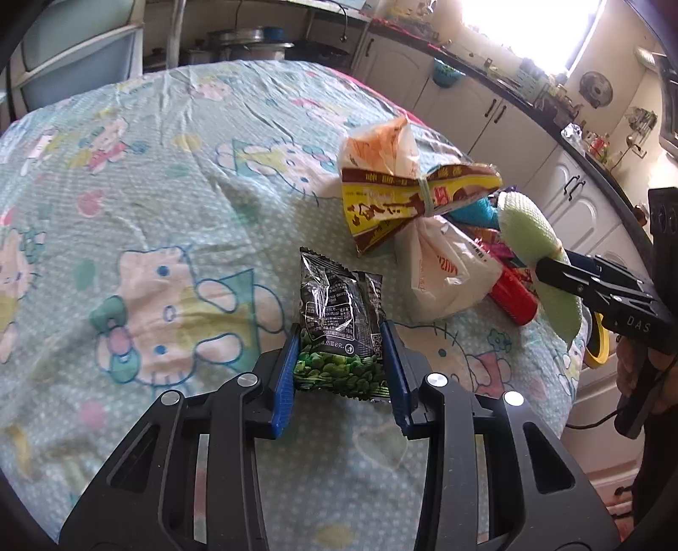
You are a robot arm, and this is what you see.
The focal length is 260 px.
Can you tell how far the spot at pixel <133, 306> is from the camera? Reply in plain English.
It's roughly 11.4 centimetres from the lens.
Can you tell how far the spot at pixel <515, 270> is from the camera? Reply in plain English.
It's roughly 22.8 centimetres from the lens.
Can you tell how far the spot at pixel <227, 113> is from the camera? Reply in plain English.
It's roughly 25.4 centimetres from the lens.
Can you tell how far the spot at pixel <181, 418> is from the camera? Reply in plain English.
It's roughly 5.7 centimetres from the lens.
